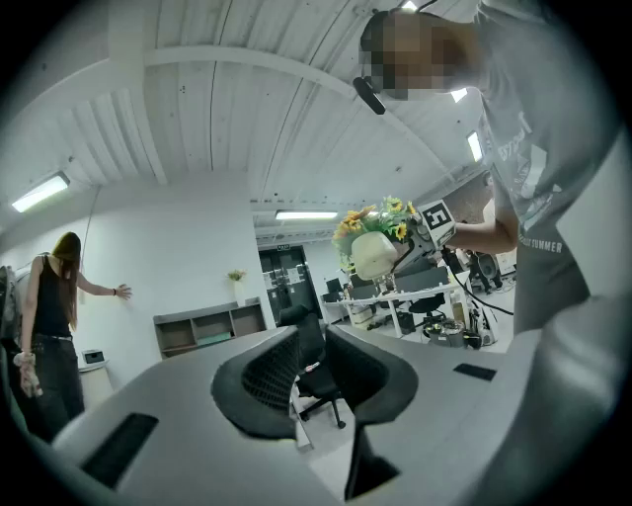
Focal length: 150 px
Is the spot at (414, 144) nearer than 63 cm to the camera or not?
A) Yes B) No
B)
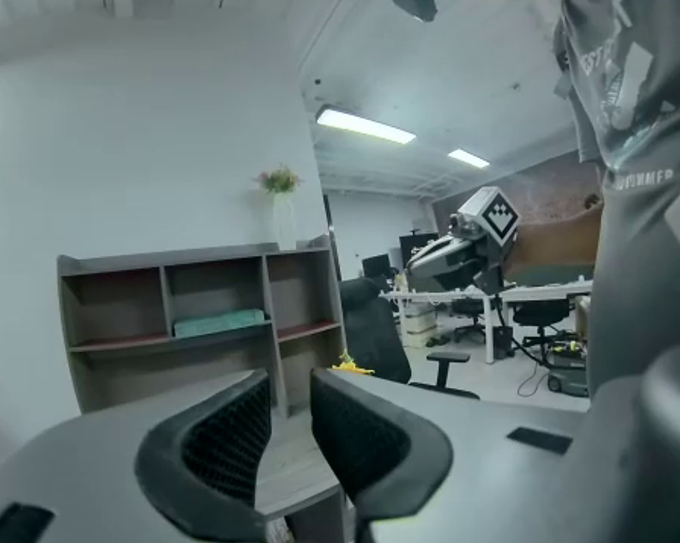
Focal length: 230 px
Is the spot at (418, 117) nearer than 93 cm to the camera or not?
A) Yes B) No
B)
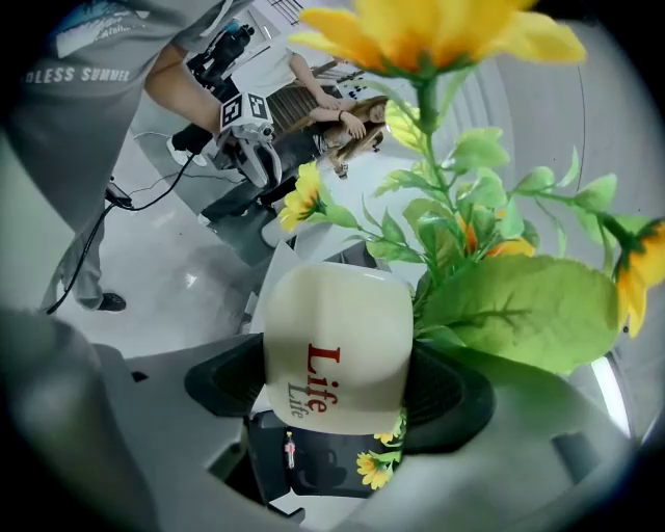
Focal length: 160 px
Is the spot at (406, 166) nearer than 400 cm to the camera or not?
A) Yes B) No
A)
